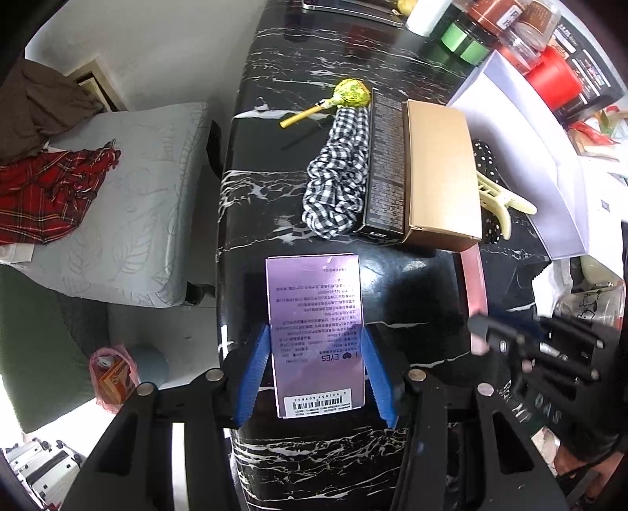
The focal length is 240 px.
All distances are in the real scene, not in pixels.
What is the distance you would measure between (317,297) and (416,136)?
11.4 cm

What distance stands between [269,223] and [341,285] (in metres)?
0.058

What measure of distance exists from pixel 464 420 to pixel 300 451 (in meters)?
0.117

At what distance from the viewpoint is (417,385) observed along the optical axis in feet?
0.224

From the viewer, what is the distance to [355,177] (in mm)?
121

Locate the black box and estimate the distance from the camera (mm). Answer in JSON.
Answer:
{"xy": [385, 165], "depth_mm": 135}

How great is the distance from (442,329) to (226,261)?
152mm

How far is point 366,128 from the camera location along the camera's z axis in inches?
5.21

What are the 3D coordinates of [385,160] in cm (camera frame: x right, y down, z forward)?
(4.5, -6.6, 13.6)

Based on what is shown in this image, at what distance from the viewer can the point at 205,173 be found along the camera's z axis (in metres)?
0.780

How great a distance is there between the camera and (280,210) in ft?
0.466

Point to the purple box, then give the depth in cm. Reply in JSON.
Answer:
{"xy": [317, 334], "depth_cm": 11.2}

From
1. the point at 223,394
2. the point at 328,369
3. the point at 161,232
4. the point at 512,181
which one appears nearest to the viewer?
the point at 223,394

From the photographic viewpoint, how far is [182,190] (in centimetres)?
41.6

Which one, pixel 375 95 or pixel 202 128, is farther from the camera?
pixel 202 128

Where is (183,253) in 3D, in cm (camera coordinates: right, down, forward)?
(-25.2, -2.5, 42.3)

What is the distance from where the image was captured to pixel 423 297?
0.150 m

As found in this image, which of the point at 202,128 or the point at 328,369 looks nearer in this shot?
the point at 328,369

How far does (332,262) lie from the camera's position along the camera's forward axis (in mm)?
115
